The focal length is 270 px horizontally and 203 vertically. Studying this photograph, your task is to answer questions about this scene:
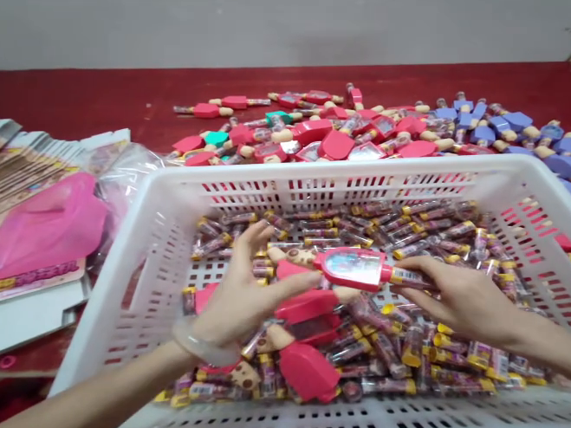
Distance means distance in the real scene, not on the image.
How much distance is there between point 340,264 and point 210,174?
0.267m

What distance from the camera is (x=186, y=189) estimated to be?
0.486 m

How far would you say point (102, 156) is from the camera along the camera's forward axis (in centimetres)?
70.4

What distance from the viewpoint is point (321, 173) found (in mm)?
433

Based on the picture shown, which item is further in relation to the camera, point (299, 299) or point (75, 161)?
point (75, 161)

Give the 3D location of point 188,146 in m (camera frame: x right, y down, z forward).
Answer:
(-0.239, -0.226, 0.704)

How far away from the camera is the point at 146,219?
1.280ft

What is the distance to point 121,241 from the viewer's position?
0.356 metres

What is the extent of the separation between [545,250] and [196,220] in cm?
58.1

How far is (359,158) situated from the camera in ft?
1.570

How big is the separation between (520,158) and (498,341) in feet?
1.144

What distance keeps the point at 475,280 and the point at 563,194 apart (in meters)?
0.261

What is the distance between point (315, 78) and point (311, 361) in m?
1.048

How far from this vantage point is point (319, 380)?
0.329 metres

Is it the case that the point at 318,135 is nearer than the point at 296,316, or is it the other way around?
the point at 296,316

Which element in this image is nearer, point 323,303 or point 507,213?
point 323,303

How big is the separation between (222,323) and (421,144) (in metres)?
0.510

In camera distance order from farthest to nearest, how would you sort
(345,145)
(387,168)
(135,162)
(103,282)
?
(135,162) > (345,145) > (387,168) > (103,282)

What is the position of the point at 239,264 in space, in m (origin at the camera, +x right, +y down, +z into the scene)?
(-0.043, 0.063, 0.267)

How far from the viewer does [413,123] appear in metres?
0.571

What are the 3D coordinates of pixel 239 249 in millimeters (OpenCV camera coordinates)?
(-44, 46, 277)

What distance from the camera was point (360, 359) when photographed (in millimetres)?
393

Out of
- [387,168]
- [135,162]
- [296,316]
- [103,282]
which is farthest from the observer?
[135,162]
